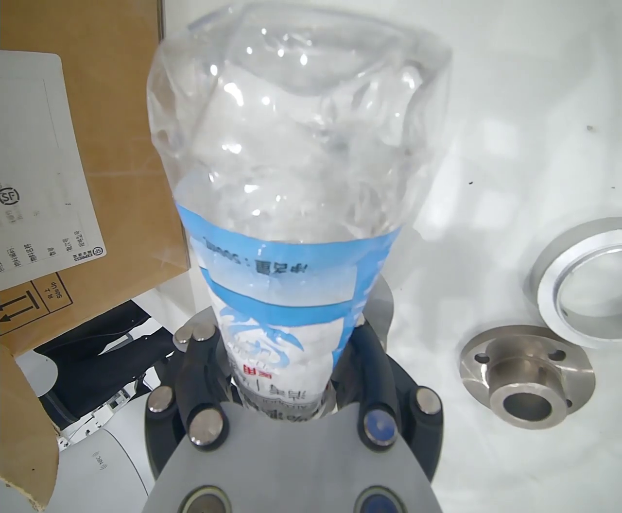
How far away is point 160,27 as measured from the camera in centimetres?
14.6

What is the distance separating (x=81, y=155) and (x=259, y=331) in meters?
0.19

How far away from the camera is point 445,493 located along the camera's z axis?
0.648 feet

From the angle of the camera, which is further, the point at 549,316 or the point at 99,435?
the point at 99,435

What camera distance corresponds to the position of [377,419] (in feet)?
0.20

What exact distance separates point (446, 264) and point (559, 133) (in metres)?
0.07

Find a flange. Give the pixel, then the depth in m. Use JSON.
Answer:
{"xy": [527, 375], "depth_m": 0.100}

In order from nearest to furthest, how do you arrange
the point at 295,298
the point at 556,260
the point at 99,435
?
1. the point at 295,298
2. the point at 556,260
3. the point at 99,435

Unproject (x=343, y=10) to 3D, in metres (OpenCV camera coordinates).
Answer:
(0.014, -0.099, 0.085)

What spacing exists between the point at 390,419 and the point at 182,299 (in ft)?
1.06

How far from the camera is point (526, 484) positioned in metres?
0.14

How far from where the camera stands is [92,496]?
1.165 ft

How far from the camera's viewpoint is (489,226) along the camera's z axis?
9.9 centimetres

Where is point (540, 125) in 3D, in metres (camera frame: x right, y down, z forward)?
(0.083, -0.048, 0.076)

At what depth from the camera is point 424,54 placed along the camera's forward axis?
0.274 feet

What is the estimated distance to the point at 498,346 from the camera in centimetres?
11.2

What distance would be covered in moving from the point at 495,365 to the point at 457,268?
0.05 meters

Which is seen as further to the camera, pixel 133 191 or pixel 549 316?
pixel 133 191

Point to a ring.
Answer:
[579,301]
